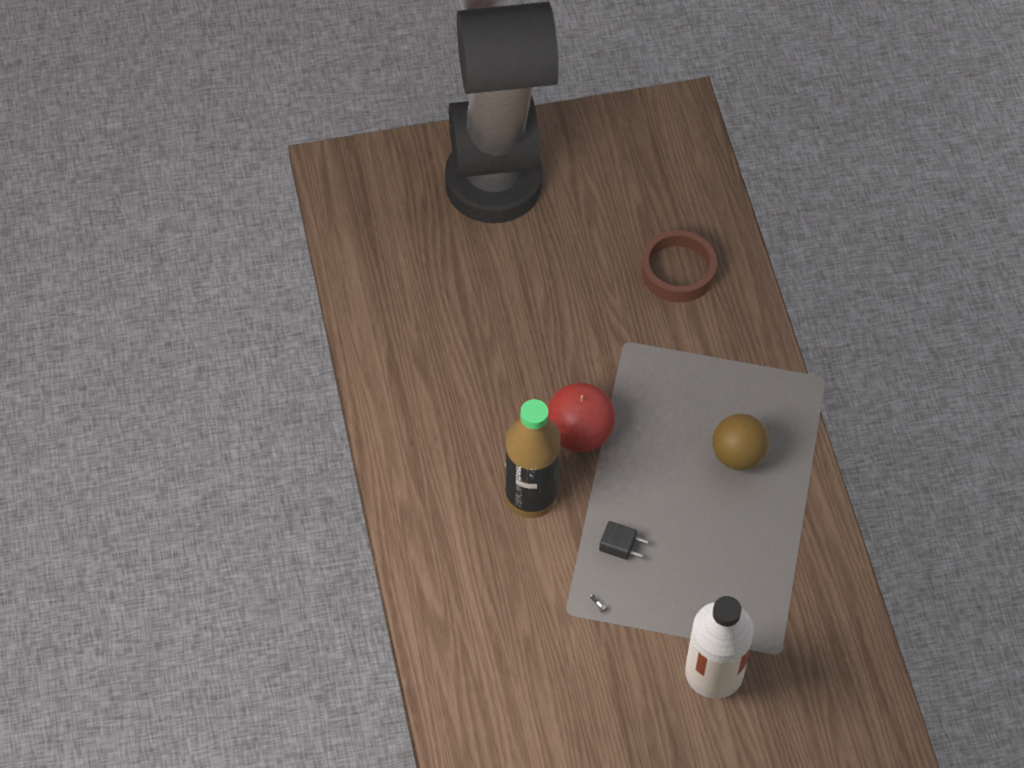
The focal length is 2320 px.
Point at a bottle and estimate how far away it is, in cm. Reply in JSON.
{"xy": [719, 648], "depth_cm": 247.5}
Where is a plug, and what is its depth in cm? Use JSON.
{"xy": [619, 540], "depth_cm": 265.1}
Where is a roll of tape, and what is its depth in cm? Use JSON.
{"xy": [685, 242], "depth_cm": 288.4}
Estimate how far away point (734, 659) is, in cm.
249.1
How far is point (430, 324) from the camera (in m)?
2.83
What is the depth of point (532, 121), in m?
2.81
